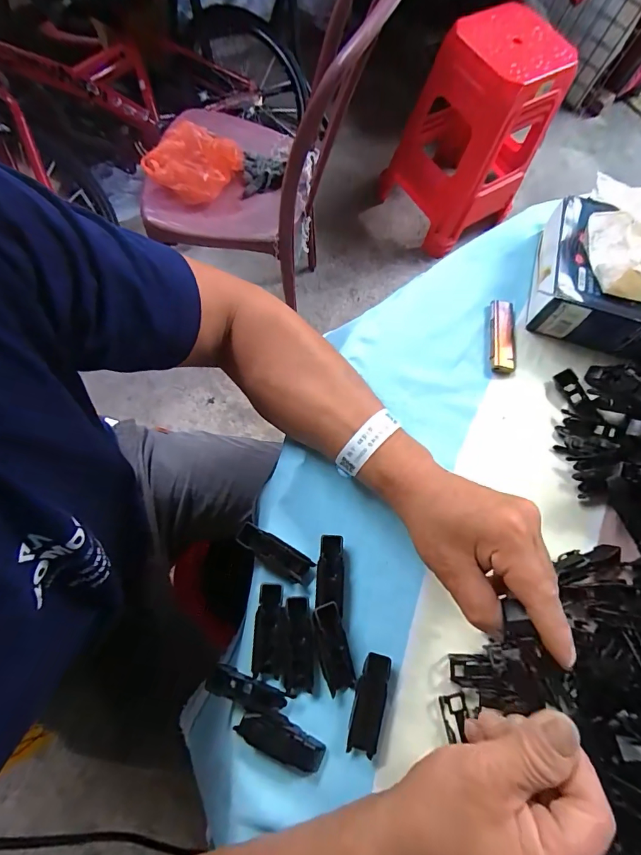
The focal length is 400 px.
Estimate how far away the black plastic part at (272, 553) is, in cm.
33.4
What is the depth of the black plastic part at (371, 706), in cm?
30.8
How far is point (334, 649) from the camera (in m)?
0.306
